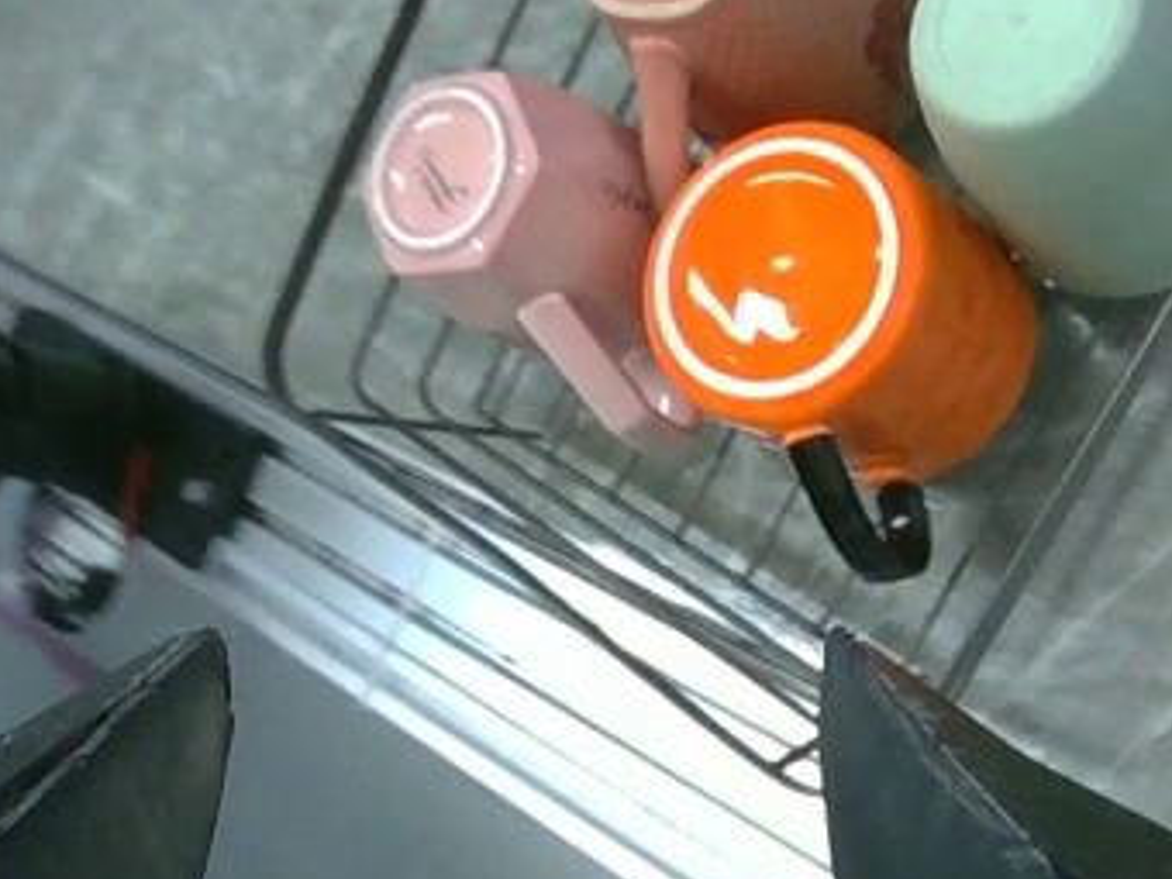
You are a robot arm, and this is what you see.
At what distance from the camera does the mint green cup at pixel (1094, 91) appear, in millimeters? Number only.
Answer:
289
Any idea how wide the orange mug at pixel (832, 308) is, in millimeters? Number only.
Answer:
77
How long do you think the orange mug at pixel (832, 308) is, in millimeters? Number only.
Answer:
113
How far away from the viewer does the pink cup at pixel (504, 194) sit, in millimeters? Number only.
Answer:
369
